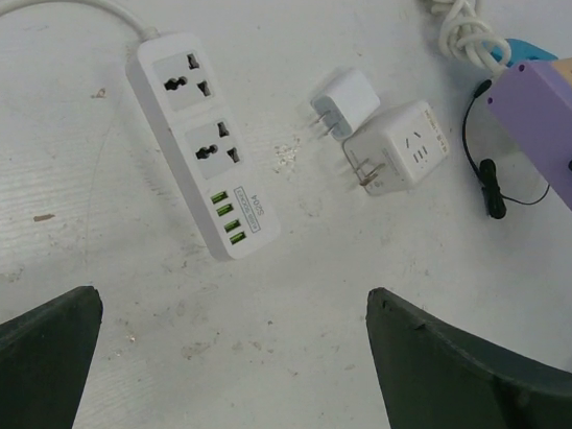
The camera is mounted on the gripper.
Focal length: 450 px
Is the gripper to the right or left of the purple power strip in the image?

left

Is the Euclidean distance from the gripper fingertips to the plug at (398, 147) greater than 500 mm?

no

Along the gripper's pointing axis, does a displacement of 500 mm leave the fingertips short of the plane level with the purple power strip?

no

